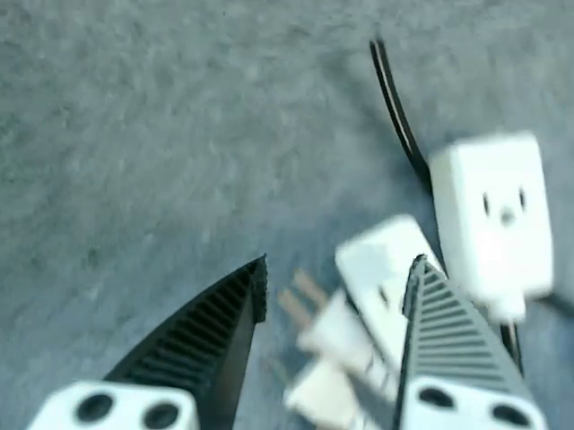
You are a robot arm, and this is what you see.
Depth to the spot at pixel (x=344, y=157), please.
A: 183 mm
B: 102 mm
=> A
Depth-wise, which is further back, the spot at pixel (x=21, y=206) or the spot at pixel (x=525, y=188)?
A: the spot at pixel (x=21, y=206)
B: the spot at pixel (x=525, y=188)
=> A
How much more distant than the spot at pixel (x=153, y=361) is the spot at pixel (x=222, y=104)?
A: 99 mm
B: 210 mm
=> A
